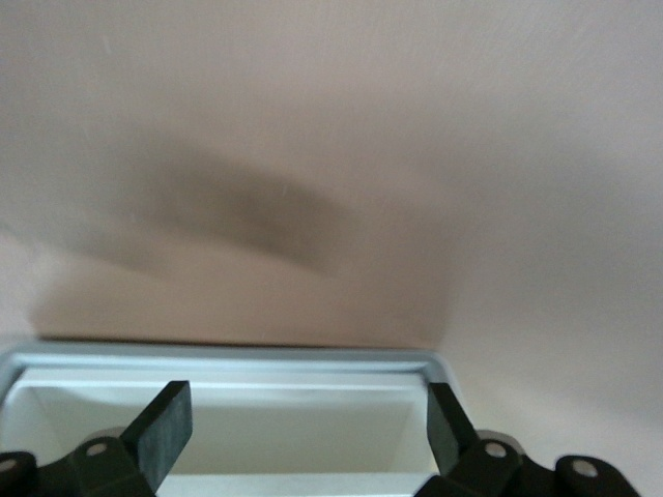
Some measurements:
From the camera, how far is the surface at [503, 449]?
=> Close to 10.4 cm.
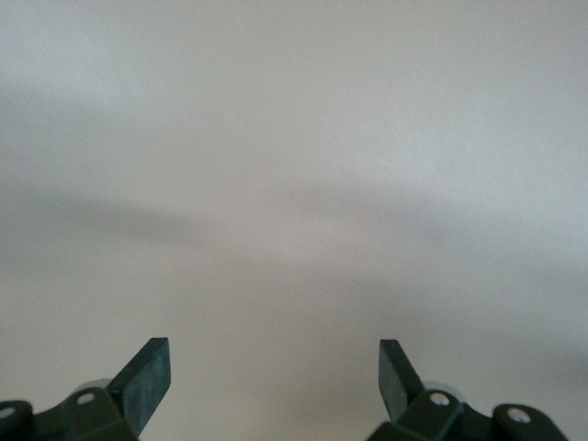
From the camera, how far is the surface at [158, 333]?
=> Close to 35.5 cm.
